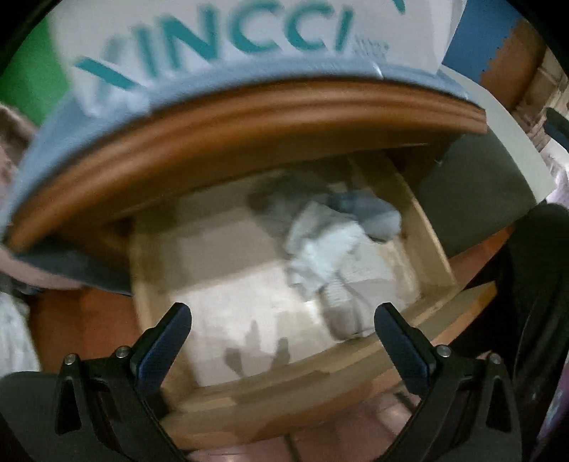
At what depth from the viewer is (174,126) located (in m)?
0.08

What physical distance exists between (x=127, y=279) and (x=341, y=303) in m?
0.28

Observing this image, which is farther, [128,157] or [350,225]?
[350,225]

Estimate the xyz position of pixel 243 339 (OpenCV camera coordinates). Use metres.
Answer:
(-0.050, 0.123, 0.253)

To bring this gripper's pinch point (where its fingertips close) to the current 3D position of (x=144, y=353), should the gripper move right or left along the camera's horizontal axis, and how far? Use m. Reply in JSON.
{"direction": "left", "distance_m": 0.052}

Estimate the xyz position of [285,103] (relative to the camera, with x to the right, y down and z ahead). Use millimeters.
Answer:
(1, -65, 88)

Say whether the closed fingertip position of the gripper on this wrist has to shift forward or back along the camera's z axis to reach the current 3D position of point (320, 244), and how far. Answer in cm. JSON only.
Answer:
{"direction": "forward", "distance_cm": 14.6}

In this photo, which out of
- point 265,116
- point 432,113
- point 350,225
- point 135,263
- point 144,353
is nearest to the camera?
point 144,353

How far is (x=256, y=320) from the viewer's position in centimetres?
26.3

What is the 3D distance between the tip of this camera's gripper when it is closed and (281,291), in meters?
0.15

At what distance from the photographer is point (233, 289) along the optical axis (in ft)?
0.91

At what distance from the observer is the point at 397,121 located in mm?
107

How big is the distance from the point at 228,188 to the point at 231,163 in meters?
0.24

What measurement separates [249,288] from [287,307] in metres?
0.06

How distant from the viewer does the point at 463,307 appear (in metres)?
0.17

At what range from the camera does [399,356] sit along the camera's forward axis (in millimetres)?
74

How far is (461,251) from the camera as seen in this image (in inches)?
13.68

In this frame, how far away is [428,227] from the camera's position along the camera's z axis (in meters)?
0.26

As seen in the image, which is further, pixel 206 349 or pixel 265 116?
pixel 206 349

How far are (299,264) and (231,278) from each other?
9.2 centimetres

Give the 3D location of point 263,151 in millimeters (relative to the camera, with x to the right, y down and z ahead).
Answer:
(-10, -44, 101)

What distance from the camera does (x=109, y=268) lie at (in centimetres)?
18.4

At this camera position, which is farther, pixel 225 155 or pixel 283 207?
pixel 283 207

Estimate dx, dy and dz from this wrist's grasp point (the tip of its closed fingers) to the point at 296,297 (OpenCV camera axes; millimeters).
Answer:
(16, 36, 147)

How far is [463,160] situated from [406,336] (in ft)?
1.20

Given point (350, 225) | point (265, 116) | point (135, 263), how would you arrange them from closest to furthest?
point (265, 116)
point (135, 263)
point (350, 225)

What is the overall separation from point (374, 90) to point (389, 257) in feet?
0.84
